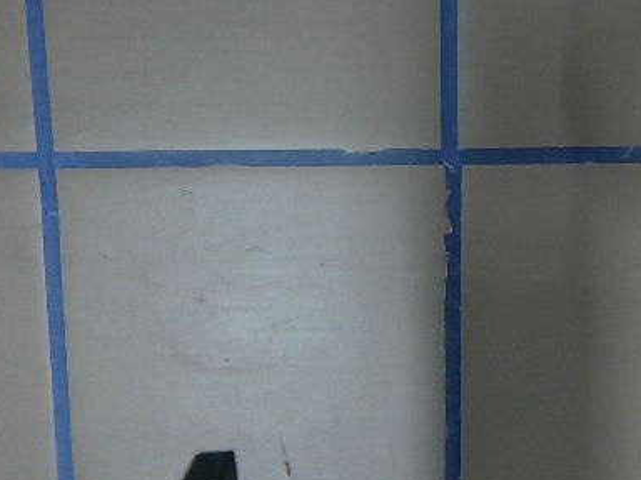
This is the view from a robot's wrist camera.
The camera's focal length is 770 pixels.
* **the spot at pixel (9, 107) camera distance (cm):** 47.5
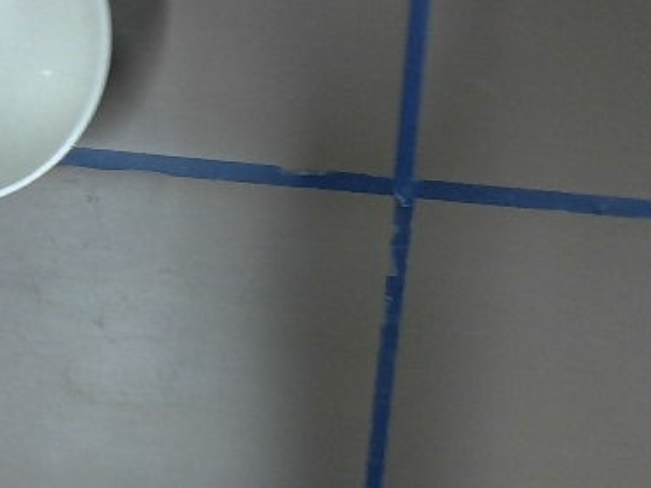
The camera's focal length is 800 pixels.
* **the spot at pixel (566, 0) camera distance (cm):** 40.5
